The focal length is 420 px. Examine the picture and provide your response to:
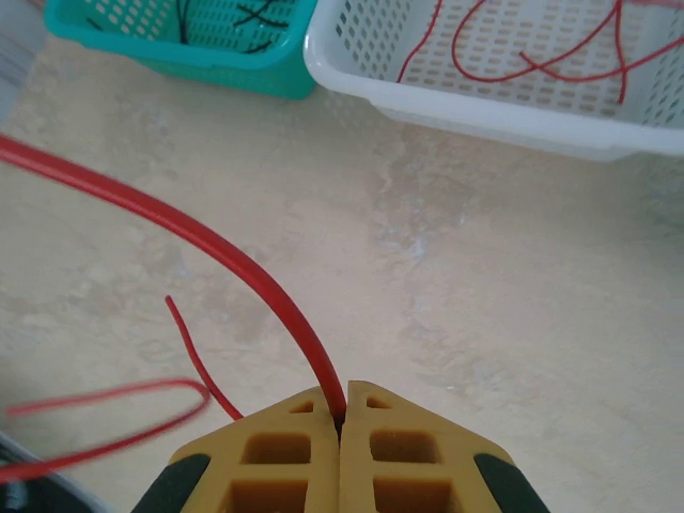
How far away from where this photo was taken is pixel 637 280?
29.8 centimetres

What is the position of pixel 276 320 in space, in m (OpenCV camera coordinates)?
(-0.055, 0.057, 0.364)

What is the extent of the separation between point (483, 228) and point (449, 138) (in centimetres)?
8.4

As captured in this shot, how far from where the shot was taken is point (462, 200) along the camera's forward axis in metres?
0.344

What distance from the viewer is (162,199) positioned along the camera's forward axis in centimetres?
42.6

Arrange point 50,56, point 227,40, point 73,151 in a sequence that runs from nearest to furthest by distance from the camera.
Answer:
point 227,40 < point 73,151 < point 50,56

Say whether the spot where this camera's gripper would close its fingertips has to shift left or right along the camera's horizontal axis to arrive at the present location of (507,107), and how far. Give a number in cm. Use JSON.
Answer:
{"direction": "right", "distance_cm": 9.6}

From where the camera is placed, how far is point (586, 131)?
22.8cm

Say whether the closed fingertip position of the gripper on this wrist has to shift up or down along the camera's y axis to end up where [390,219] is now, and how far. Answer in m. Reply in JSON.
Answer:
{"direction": "up", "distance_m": 0.063}

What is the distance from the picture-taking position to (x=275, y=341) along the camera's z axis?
36.0 centimetres

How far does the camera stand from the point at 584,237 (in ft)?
1.028

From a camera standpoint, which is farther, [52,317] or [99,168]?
[99,168]

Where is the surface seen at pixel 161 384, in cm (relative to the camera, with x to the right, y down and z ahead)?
(-16.1, 11.8, 38.0)

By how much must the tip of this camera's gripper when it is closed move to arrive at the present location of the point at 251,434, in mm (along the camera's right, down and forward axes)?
(-15, -3, -23)

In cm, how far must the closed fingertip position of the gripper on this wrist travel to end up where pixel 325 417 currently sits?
1.9

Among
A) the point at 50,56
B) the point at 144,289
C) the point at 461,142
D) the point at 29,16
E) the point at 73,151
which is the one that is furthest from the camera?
the point at 29,16

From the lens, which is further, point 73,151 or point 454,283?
point 73,151

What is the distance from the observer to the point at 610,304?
0.981 ft

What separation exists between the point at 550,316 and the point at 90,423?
1.356 ft

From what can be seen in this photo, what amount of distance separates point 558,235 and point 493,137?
9.4cm

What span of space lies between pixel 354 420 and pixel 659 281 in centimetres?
31.3

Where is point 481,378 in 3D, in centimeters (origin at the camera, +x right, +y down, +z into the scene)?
(10.5, 9.3, 31.1)

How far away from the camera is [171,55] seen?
323mm

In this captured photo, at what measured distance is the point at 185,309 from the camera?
391 millimetres

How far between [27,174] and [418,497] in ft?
1.910

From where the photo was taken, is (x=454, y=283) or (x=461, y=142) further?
(x=461, y=142)
